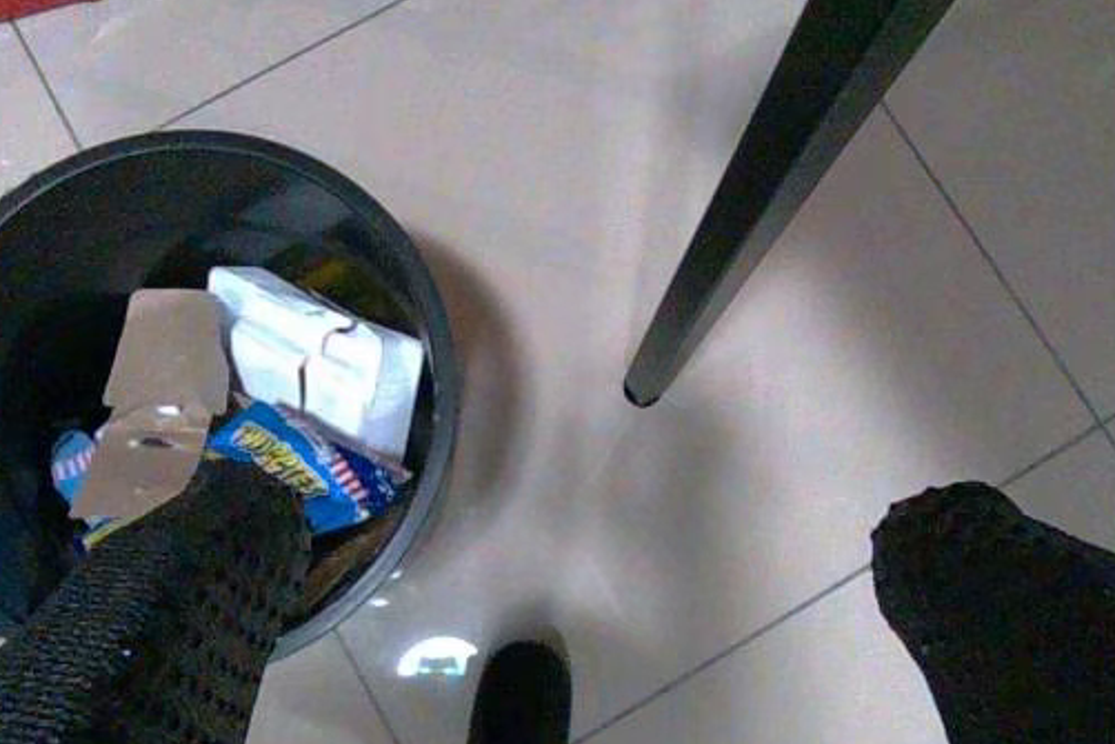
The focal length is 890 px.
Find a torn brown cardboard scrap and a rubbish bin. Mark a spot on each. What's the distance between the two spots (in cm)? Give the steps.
Torn brown cardboard scrap: at (167, 387), depth ≈ 49.7 cm
Rubbish bin: at (14, 332), depth ≈ 47.0 cm
Offset across the image ≈ 7.6 cm
Depth offset = 49.7 - 47.0 = 2.7 cm
Total distance = √(offset across the image² + depth offset²) = √(7.6² + 2.7²) = 8.1 cm
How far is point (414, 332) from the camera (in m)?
0.50
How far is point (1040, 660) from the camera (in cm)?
7.5
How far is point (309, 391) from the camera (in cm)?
50.5
